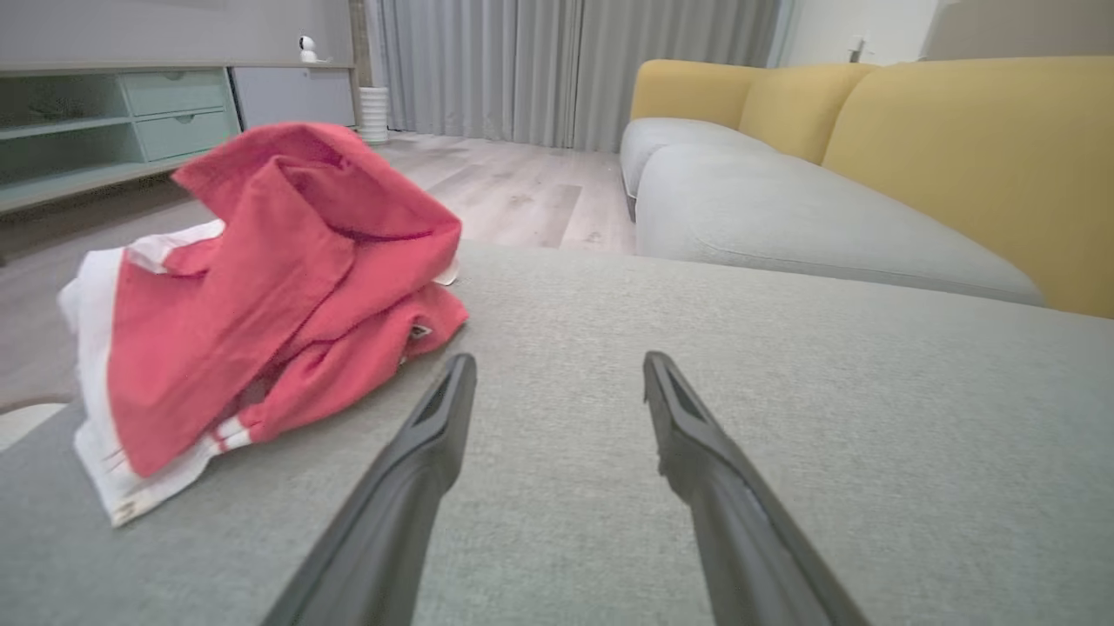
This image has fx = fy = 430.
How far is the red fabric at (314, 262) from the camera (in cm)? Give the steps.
Actual size ≈ 17.2 cm
Edge pixels: (112, 341), (448, 211)
Apparent size = √((448 - 112)² + (341 - 211)²) = 360 px
Distance from the camera = focal length · actual size / apparent size = 430 · 17.2 / 360 = 20.5 cm
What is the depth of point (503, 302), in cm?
32.5
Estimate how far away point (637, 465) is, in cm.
20.0
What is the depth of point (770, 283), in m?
0.392
